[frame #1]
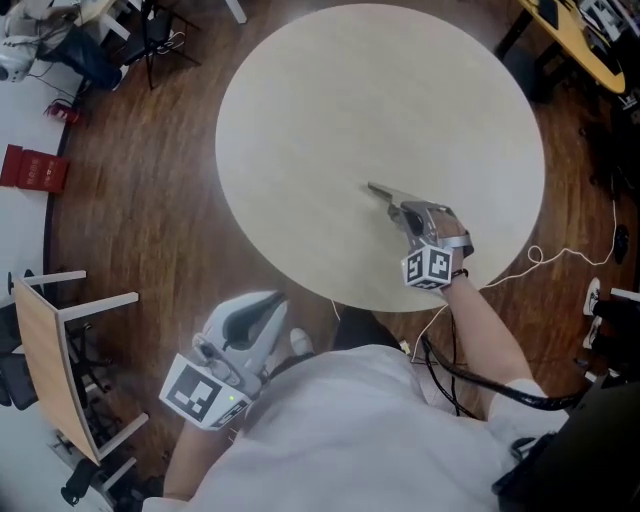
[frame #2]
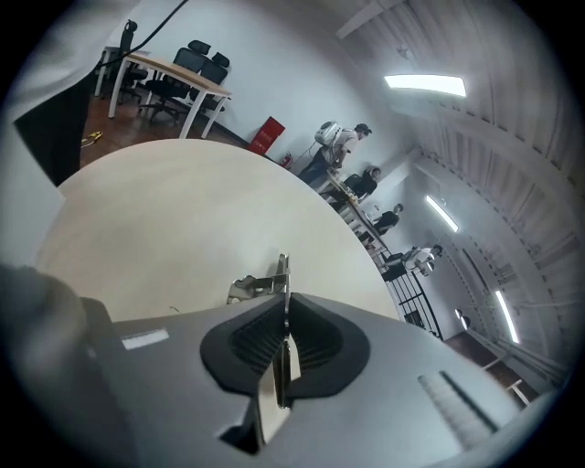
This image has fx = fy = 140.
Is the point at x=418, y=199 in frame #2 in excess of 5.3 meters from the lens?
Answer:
No
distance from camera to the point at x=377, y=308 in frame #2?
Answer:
Approximately 0.35 meters
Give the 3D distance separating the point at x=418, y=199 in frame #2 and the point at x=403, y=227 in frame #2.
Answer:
Approximately 0.88 meters
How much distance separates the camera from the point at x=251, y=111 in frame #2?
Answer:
Approximately 1.59 meters
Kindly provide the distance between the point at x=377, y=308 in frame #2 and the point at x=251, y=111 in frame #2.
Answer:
Approximately 2.52 meters
